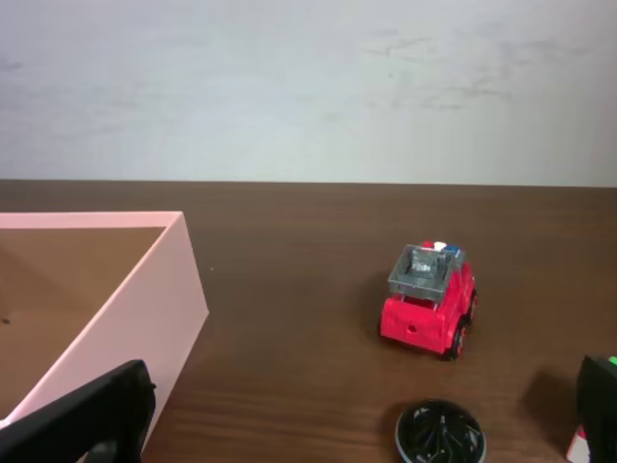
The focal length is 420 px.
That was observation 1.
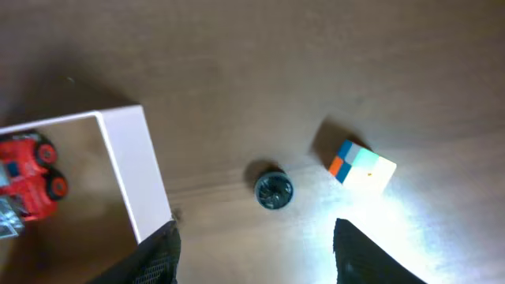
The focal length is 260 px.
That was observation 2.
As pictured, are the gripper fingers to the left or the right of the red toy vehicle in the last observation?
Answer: right
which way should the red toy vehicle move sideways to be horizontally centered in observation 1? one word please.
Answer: left
